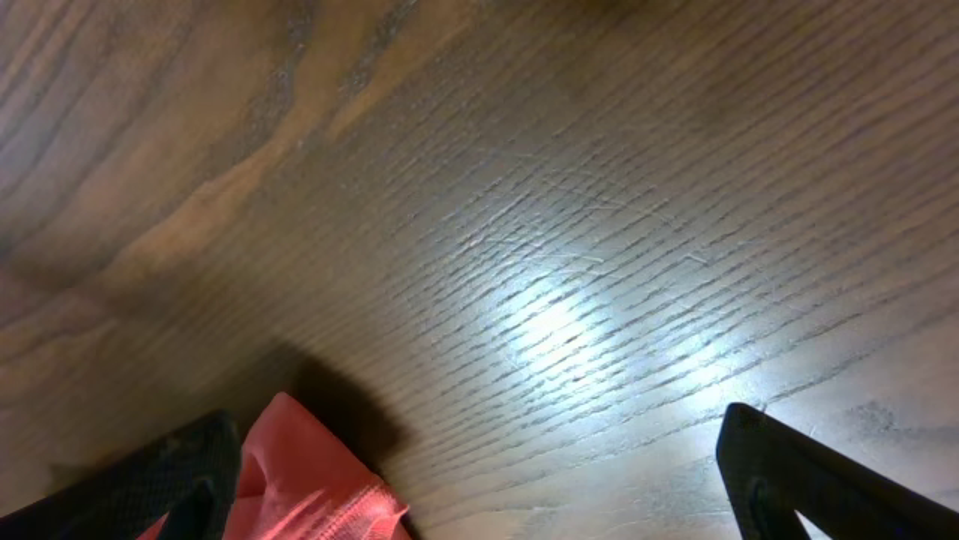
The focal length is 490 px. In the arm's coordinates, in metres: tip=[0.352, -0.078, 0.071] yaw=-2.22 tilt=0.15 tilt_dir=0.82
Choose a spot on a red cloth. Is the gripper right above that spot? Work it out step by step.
Red cloth: pixel (310, 497)
Where the gripper would land: (512, 274)
Error right in the picture ~ -0.071 m
Error up in the picture ~ -0.082 m
Picture right, in the arm's axes = (cos(yaw), sin(yaw)) = (cos(-2.22), sin(-2.22)) = (-0.605, -0.797)
Picture up, in the arm's axes = (-sin(yaw), cos(yaw)) = (0.797, -0.605)
Move = error right * picture right + error up * picture up = -0.071 * (-0.605, -0.797) + (-0.082) * (0.797, -0.605) = (-0.022, 0.106) m
Target = tip + move = (0.352, -0.078) + (-0.022, 0.106) = (0.330, 0.028) m
Length of the move = sqrt((-0.022)**2 + 0.106**2) = 0.108 m
Lined up (within 0.02 m)? 0.108 >= 0.02, so no
